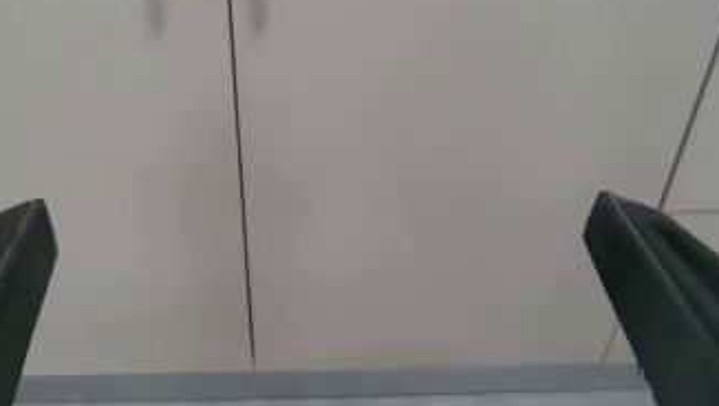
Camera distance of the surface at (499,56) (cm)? 62.9
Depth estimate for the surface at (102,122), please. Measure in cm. 61.5
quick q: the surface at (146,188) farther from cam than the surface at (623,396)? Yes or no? No.
